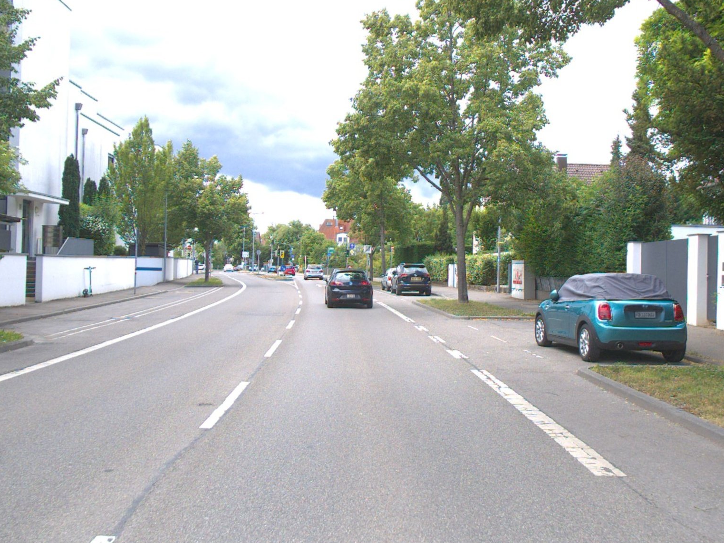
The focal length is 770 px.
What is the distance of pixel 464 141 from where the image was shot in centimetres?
2593

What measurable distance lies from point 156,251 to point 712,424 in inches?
1950

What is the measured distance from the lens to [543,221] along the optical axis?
1207 inches

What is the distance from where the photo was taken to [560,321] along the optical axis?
14397 millimetres

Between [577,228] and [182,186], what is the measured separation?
33.6 meters

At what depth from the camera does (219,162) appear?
55141mm

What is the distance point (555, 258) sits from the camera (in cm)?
2907

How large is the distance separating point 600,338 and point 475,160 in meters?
15.8

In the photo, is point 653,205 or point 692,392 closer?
point 692,392

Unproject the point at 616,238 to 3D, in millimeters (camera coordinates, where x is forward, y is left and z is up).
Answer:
(23232, -7763, 966)

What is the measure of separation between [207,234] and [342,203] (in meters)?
10.7

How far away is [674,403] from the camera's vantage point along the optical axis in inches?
322

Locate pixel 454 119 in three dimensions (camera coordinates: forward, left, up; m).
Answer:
(27.86, -3.39, 5.27)

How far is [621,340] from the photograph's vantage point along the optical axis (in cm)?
1244

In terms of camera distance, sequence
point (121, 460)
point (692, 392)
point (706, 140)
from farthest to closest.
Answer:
point (706, 140) → point (692, 392) → point (121, 460)

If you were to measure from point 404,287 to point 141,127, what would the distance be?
2310 centimetres

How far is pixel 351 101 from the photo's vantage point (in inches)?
1013

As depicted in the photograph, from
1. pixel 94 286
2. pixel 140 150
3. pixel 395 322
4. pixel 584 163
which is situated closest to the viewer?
pixel 395 322

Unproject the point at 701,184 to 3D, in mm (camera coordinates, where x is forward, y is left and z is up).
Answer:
(15250, -6826, 1671)

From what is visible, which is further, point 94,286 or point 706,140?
point 94,286

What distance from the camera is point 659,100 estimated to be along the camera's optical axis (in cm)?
1574

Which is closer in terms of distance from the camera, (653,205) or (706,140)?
(706,140)

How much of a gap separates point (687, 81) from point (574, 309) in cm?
456
